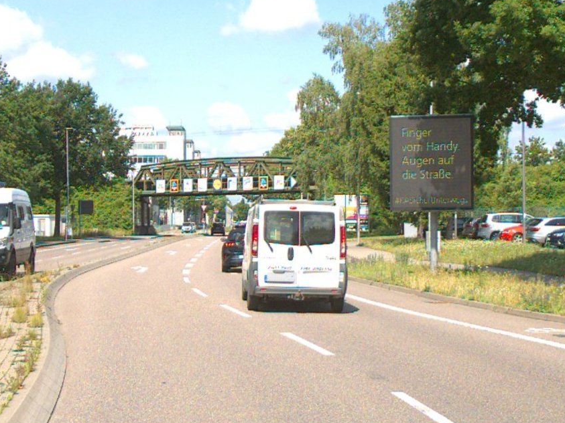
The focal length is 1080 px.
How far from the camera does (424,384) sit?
35.4ft

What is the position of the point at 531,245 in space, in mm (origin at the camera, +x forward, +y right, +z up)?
(47890, 10903, -1441)

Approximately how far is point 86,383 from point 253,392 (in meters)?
1.70

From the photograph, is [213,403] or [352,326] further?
[352,326]

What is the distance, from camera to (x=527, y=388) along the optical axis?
35.4ft

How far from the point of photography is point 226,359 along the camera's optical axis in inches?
502

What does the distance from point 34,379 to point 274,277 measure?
33.8 ft

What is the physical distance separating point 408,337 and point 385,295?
10766 mm

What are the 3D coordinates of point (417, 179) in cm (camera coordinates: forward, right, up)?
(3257, 404, 90)

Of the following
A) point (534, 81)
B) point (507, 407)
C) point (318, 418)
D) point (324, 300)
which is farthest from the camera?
point (534, 81)

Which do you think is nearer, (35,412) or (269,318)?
(35,412)

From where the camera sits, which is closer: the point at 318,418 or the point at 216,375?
the point at 318,418

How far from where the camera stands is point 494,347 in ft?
48.4

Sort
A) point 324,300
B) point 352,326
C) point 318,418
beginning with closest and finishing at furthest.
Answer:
point 318,418, point 352,326, point 324,300

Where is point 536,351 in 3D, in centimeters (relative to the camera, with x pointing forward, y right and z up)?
(1421, 329, -174)

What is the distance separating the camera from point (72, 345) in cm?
1393

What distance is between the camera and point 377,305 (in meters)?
22.8

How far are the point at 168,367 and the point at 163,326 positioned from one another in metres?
5.12

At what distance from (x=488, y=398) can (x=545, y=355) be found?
3974 mm

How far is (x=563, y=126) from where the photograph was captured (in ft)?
103

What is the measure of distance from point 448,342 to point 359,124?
169 ft

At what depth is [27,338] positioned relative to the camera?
12.8m

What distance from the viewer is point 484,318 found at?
65.5ft
